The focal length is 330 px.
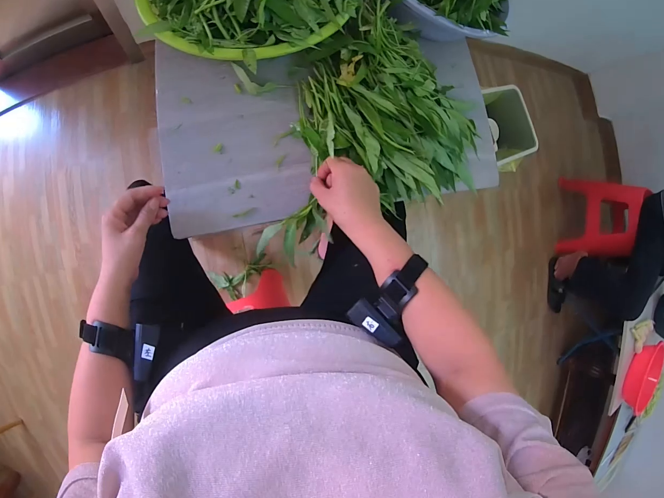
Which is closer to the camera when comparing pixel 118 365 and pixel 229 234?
pixel 118 365

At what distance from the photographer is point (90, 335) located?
0.279 metres

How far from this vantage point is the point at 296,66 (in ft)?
1.498

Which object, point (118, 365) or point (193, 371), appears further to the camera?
point (118, 365)

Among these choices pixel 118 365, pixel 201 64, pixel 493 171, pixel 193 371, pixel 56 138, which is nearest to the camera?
pixel 193 371

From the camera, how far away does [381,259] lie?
1.206ft

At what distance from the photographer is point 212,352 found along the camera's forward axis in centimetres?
27.1

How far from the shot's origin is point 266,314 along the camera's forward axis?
0.470 metres

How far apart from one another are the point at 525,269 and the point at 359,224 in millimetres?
1216

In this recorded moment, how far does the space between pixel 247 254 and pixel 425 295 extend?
64.9 cm

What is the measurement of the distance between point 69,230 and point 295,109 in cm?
76.8

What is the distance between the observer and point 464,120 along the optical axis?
45.5 centimetres

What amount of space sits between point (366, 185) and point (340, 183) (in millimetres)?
34

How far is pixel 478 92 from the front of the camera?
0.540m

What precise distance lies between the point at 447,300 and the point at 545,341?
4.834 ft

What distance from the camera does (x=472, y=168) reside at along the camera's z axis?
54.2cm

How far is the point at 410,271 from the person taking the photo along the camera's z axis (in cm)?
35.9

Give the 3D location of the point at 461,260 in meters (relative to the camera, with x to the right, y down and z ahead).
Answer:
(0.478, 0.041, 1.156)

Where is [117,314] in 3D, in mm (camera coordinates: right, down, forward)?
(-234, 71, 302)

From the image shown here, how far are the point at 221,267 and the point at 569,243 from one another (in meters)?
1.477

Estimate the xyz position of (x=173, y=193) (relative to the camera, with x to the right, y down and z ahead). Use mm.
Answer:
(-215, -76, 411)

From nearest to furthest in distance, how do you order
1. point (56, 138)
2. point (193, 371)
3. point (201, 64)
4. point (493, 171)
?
point (193, 371), point (201, 64), point (493, 171), point (56, 138)
